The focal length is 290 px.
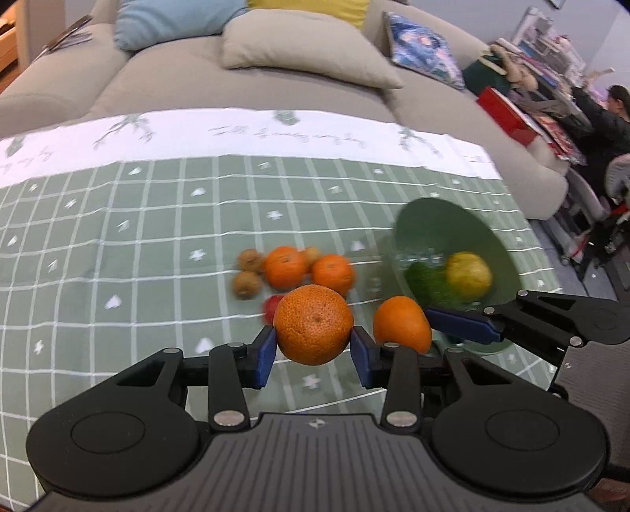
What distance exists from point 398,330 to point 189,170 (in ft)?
1.10

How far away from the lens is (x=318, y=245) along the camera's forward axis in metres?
0.34

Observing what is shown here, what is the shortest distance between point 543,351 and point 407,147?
0.51 meters

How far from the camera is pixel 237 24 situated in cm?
55.5

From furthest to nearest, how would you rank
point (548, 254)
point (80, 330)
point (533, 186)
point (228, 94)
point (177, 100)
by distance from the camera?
point (548, 254) > point (533, 186) > point (228, 94) > point (177, 100) > point (80, 330)

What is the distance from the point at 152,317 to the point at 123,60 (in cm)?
79.4

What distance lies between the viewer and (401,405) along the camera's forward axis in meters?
0.07

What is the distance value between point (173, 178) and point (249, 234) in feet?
0.46

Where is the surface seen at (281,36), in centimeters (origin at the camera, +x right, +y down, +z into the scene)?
(-8.3, -53.6, 53.7)

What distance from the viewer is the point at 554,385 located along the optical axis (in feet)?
0.29

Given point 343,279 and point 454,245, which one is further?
point 454,245

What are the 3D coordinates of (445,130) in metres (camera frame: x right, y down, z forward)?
(0.337, -0.347, 0.660)

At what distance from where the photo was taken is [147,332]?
23.8 cm

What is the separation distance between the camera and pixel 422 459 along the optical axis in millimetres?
44

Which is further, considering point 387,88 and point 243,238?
point 387,88

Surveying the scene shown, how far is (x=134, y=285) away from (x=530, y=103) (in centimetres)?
185.0

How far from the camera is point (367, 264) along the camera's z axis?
34.8 centimetres

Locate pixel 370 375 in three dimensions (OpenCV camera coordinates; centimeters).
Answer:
(2.0, 4.2, 10.3)

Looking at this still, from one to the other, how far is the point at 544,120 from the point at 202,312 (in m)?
1.47

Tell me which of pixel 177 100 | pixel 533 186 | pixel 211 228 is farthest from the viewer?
pixel 533 186

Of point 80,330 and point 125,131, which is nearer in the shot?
point 80,330

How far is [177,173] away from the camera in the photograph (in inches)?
13.77

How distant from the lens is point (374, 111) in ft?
1.97
